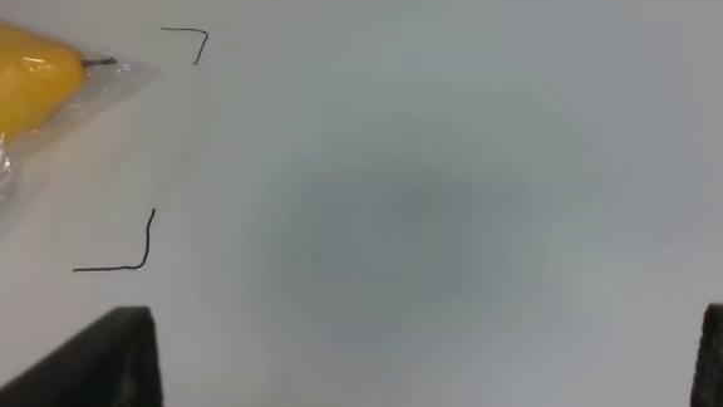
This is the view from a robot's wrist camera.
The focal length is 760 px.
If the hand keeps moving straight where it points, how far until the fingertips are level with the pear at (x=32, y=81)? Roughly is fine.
About 14in
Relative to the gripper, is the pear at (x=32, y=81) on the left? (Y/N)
Y
